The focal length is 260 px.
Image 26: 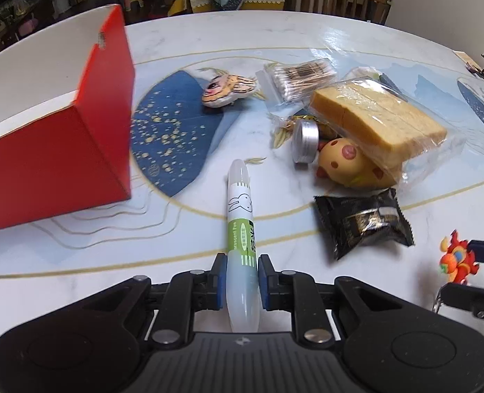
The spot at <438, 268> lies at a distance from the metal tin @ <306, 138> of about 18 cm.
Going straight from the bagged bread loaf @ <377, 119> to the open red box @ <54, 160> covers 23 cm.
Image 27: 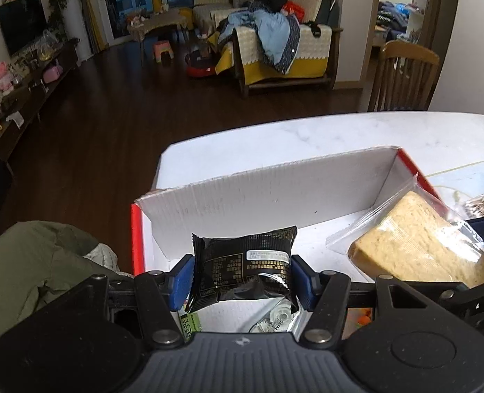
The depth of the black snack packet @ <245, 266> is 13 cm.
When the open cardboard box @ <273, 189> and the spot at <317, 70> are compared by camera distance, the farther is the spot at <317, 70>.
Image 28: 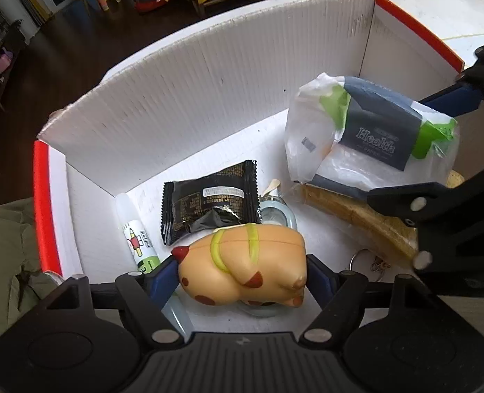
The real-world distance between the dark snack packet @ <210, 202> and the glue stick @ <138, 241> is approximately 7 cm.
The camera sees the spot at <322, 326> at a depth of 6 cm.
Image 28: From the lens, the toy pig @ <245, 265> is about 12 cm away.
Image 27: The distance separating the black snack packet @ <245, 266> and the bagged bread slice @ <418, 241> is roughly 13 cm.
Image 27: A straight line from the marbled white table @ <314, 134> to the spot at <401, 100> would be 102 cm long.
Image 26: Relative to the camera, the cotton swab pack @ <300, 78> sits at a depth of 27 cm.
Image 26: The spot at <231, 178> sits 21 cm from the camera.
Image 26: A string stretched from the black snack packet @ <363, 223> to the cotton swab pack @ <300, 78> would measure 18 cm.
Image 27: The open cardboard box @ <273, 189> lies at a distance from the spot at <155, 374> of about 21 cm.
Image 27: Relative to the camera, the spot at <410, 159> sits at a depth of 23 cm.
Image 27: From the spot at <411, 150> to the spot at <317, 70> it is 162 cm.
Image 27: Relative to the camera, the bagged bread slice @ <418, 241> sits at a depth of 15 cm.
